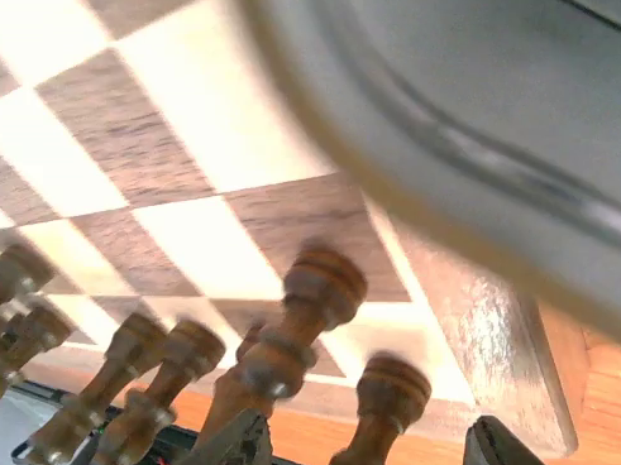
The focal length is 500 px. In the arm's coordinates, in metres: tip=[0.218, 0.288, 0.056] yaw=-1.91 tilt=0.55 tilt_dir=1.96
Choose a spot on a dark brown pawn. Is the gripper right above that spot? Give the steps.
Dark brown pawn: at (393, 392)
Going straight down, the gripper lands at: (411, 352)
Gap right in the picture ≈ -0.001 m
Gap up in the picture ≈ -0.007 m
Picture right, in the arm's axes = (cos(yaw), sin(yaw)) = (cos(-1.91), sin(-1.91)) = (-0.333, -0.943)
Picture up, in the arm's axes = (-sin(yaw), cos(yaw)) = (0.943, -0.333)
Move = gap right · picture right + gap up · picture up = -0.001 · (-0.333, -0.943) + (-0.007) · (0.943, -0.333) = (-0.006, 0.003) m
Target = tip + move = (0.218, 0.288) + (-0.006, 0.003) = (0.212, 0.291) m
Length of the move = √((-0.006)² + 0.003²) = 0.007 m
Lined up (within 0.02 m)? 0.007 < 0.02, so yes
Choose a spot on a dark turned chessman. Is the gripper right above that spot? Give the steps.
Dark turned chessman: at (134, 349)
Going straight down, the gripper lands at: (411, 352)
Gap right in the picture ≈ -0.084 m
Gap up in the picture ≈ -0.037 m
Picture right, in the arm's axes = (cos(yaw), sin(yaw)) = (cos(-1.91), sin(-1.91)) = (-0.333, -0.943)
Picture up, in the arm's axes = (-sin(yaw), cos(yaw)) = (0.943, -0.333)
Move = gap right · picture right + gap up · picture up = -0.084 · (-0.333, -0.943) + (-0.037) · (0.943, -0.333) = (-0.007, 0.092) m
Target = tip + move = (0.218, 0.288) + (-0.007, 0.092) = (0.211, 0.380) m
Length of the move = √((-0.007)² + 0.092²) = 0.092 m
Lined up (within 0.02 m)? 0.092 ≥ 0.02, so no
